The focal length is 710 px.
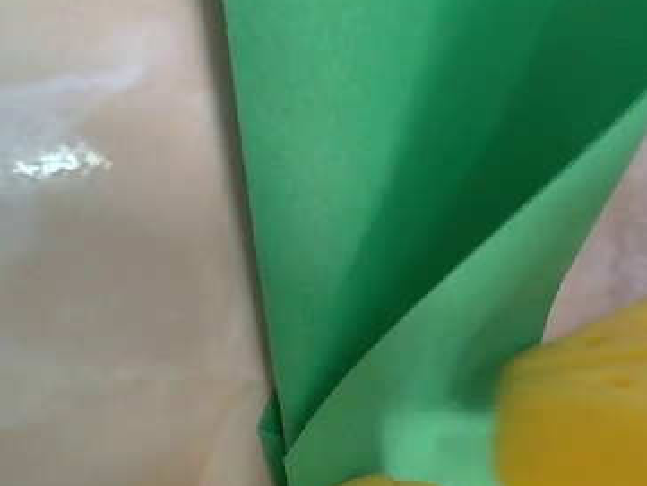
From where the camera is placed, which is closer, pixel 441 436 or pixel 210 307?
pixel 210 307

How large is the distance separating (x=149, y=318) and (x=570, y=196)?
0.178 feet

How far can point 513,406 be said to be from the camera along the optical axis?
0.091m

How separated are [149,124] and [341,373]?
39 mm

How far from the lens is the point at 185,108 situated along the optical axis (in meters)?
0.070

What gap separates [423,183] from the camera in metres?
0.092

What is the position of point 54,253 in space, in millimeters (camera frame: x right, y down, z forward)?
(-23, 1, 63)

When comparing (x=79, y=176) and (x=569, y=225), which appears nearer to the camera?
(x=79, y=176)

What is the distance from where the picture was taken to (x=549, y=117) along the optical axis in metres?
0.095

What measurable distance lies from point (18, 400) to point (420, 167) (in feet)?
0.175

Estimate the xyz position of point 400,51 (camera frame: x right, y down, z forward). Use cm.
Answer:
(0.9, -2.3, 8.6)

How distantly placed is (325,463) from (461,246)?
0.034m

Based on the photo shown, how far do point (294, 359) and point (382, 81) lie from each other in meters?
0.035

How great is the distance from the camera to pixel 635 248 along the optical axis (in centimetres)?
14.2

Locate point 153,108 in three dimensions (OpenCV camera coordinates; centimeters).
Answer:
(-1.6, -1.3, 6.8)

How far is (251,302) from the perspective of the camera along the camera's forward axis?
78 mm

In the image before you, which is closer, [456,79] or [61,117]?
[61,117]

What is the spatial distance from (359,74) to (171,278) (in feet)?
0.105

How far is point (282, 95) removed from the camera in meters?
0.076

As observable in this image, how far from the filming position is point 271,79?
0.075m

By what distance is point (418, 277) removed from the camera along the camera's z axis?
94mm
